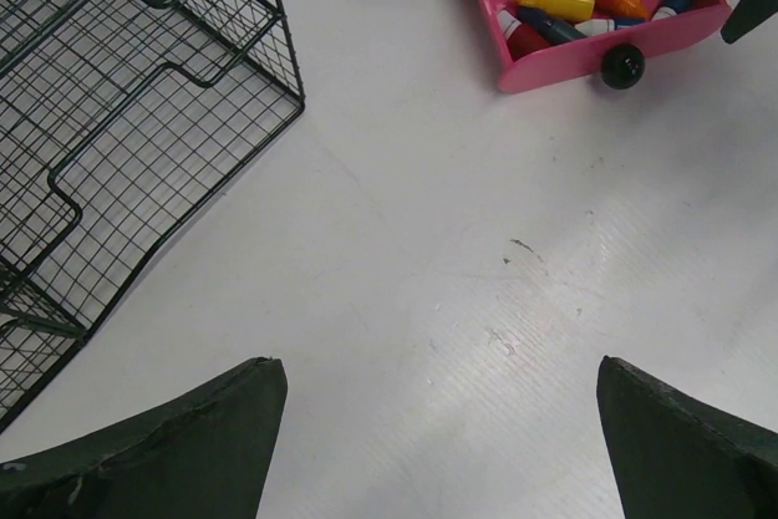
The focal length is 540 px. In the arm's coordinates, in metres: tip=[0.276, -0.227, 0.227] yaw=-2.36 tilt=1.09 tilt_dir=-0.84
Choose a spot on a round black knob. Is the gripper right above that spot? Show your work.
Round black knob: at (621, 61)
Going straight down, the gripper lands at: (409, 400)
Gap right in the image ≈ 0.142 m
Gap up in the image ≈ 0.232 m
Image right, in the arm's axes = (cos(yaw), sin(yaw)) = (cos(-2.36), sin(-2.36)) = (-0.710, -0.704)
Image up, in the arm's axes = (-sin(yaw), cos(yaw)) = (0.704, -0.710)
Move = gap right · image right + gap up · image up = 0.142 · (-0.710, -0.704) + 0.232 · (0.704, -0.710) = (0.063, -0.265) m
New position = tip + move = (0.276, -0.227) + (0.063, -0.265) = (0.339, -0.492) m
Length of the move = √(0.063² + (-0.265)²) = 0.272 m
Lined up (within 0.02 m)? 0.272 ≥ 0.02, so no
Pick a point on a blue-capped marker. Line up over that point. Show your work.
Blue-capped marker: at (555, 30)
Going straight down, the gripper lands at: (409, 400)
Gap right in the image ≈ 0.099 m
Gap up in the image ≈ 0.261 m
Image right, in the arm's axes = (cos(yaw), sin(yaw)) = (cos(-2.36), sin(-2.36)) = (-0.710, -0.704)
Image up, in the arm's axes = (-sin(yaw), cos(yaw)) = (0.704, -0.710)
Move = gap right · image right + gap up · image up = 0.099 · (-0.710, -0.704) + 0.261 · (0.704, -0.710) = (0.113, -0.255) m
New position = tip + move = (0.276, -0.227) + (0.113, -0.255) = (0.389, -0.482) m
Length of the move = √(0.113² + (-0.255)²) = 0.279 m
Lined up already (within 0.02 m)? 0.279 ≥ 0.02, so no
